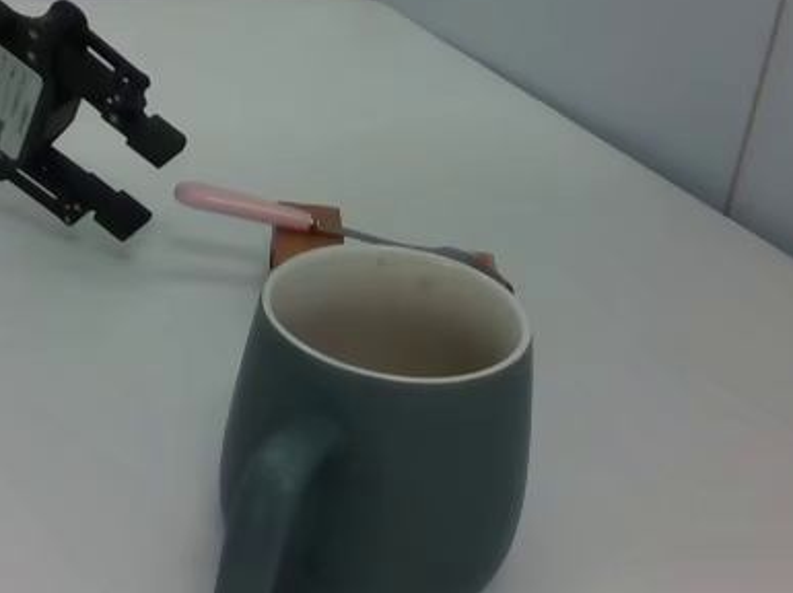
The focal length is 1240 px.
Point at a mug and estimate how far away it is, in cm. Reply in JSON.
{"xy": [373, 456], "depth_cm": 33.0}
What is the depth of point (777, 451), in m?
0.475
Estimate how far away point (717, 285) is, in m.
0.602
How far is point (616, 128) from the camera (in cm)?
76.3
